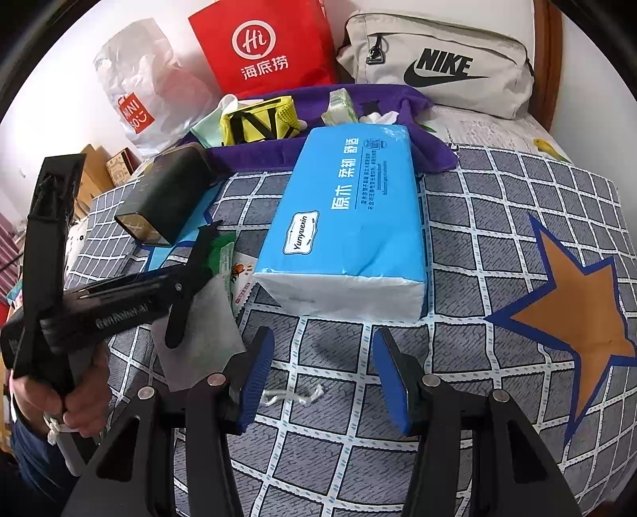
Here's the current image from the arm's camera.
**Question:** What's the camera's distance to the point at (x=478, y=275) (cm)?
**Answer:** About 15.2 cm.

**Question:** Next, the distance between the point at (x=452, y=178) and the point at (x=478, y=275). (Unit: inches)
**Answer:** About 4.2 in.

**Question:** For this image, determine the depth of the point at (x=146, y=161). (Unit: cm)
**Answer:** About 44.6 cm.

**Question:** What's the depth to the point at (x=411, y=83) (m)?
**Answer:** About 0.284 m.

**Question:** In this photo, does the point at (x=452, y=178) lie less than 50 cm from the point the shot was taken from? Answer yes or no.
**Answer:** Yes.

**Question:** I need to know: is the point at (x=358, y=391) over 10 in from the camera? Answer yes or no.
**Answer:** No.

